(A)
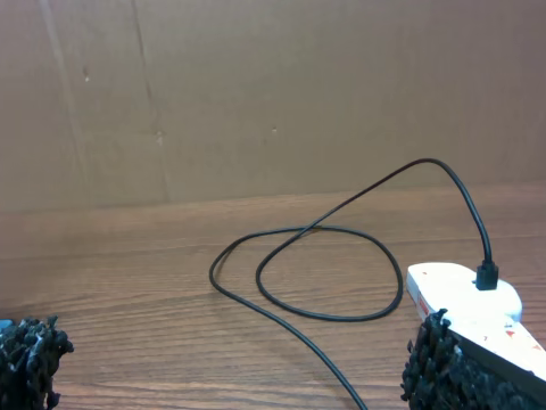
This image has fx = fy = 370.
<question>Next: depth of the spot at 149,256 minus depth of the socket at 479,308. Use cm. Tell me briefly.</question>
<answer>By about 19.1 centimeters.</answer>
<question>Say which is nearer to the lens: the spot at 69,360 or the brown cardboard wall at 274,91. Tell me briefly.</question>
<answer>Looks like the spot at 69,360.</answer>
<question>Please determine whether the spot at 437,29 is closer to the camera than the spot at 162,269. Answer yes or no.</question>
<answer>no</answer>
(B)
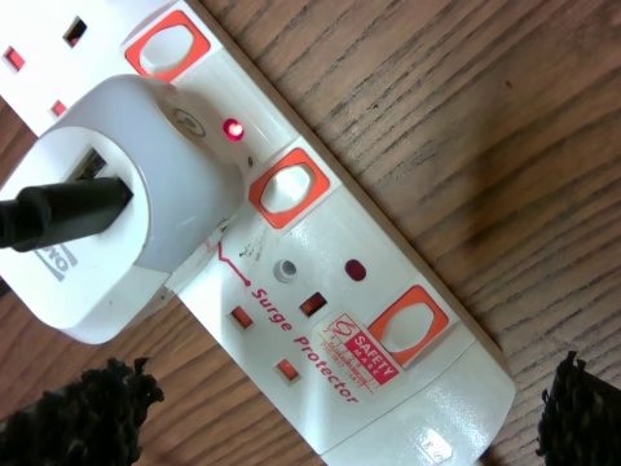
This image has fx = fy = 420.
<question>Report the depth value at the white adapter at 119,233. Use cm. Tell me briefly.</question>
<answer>Approximately 9.9 centimeters.</answer>
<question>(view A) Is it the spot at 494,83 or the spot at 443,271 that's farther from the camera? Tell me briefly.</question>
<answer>The spot at 494,83, by depth.</answer>
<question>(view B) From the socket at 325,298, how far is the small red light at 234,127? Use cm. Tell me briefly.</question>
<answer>Just about 5.7 centimeters.</answer>
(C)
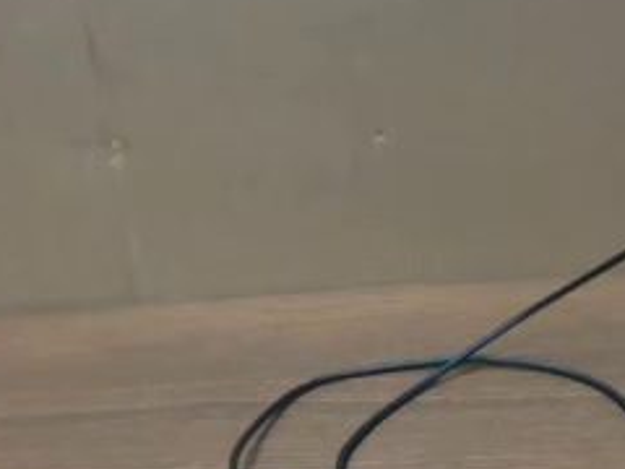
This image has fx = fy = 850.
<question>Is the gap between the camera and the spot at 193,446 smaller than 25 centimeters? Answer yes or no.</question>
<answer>no</answer>
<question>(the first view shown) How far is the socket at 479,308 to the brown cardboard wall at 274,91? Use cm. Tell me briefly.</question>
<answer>About 39.5 centimeters, straight-line.</answer>
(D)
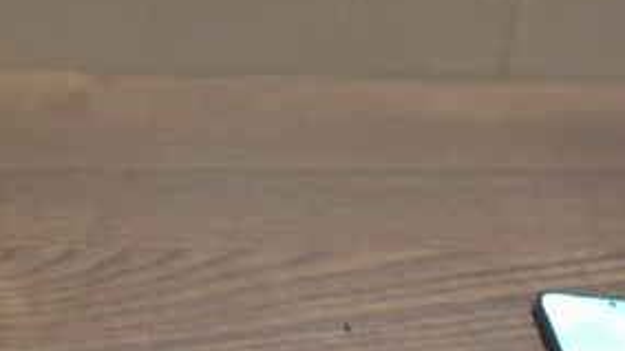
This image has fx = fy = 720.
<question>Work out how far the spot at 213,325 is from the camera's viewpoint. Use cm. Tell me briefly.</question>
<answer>Depth: 34.6 centimeters.</answer>
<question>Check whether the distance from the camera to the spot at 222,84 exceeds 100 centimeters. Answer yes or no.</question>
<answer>no</answer>
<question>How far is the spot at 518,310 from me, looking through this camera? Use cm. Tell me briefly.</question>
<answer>That's 38.7 centimeters.</answer>
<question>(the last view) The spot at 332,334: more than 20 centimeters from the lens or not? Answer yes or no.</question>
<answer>yes</answer>
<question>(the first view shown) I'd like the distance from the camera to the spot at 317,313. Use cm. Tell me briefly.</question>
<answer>Close to 36.0 centimeters.</answer>
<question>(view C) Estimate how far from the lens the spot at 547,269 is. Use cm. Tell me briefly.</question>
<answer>Looks like 60.8 centimeters.</answer>
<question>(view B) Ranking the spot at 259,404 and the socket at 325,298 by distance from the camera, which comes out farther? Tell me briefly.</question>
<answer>The spot at 259,404, it's more distant.</answer>
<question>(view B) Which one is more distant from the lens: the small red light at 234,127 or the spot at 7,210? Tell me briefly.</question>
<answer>The small red light at 234,127 is further away.</answer>
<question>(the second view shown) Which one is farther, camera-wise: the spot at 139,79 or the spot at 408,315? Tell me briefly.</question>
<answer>Probably the spot at 408,315.</answer>
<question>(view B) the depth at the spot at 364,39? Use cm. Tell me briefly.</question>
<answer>13.2 centimeters or so.</answer>
